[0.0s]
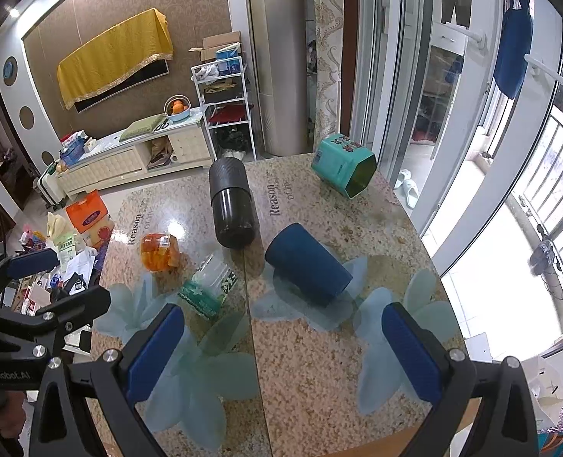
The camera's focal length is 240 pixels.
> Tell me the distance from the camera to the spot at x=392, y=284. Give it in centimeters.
34.2 cm
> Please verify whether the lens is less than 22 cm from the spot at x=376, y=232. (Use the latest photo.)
no
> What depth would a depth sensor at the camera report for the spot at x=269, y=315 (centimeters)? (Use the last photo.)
33.0 cm
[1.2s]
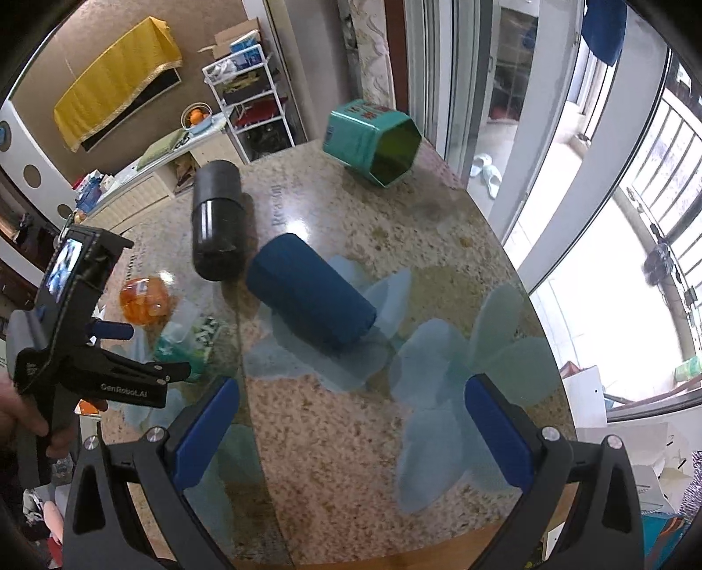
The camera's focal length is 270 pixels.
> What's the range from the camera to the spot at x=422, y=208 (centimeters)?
32.2 cm
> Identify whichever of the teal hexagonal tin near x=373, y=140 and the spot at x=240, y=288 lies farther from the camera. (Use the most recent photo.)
the spot at x=240, y=288
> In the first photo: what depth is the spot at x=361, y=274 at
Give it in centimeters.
35.8 cm
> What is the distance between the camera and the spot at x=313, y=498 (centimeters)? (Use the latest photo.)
20.6 cm
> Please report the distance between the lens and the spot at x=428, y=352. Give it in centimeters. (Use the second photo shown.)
25.1 cm
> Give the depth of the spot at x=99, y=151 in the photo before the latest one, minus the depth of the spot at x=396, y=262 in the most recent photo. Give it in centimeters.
118.0 cm
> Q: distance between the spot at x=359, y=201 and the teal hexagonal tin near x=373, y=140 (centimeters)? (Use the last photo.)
8.9 cm
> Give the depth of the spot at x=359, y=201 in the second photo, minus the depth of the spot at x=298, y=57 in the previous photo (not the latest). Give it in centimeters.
-87.3 cm
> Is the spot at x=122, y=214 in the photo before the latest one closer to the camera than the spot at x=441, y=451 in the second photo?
no
